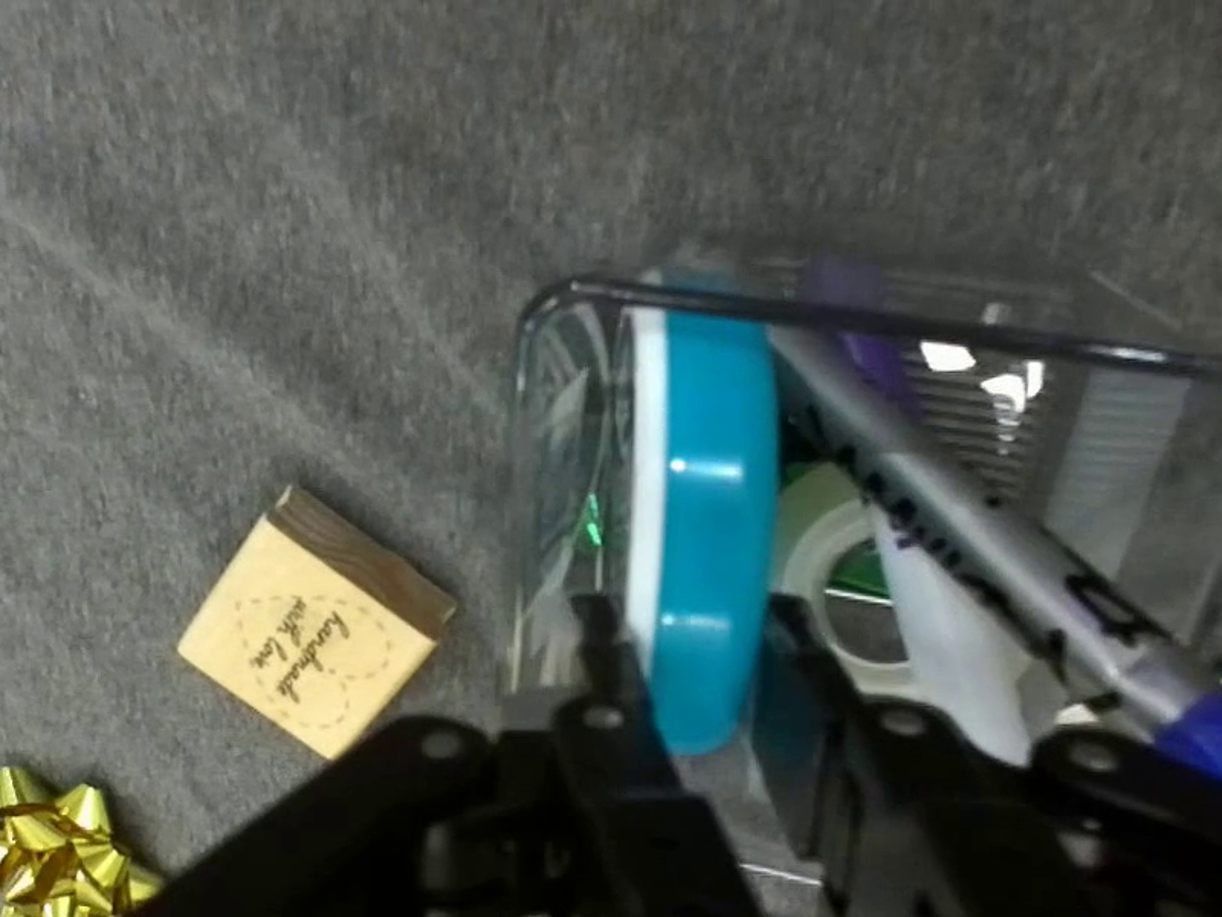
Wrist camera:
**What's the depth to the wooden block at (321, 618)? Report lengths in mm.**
Approximately 271 mm.

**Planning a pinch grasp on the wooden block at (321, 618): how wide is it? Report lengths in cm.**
My estimate is 5.1 cm.

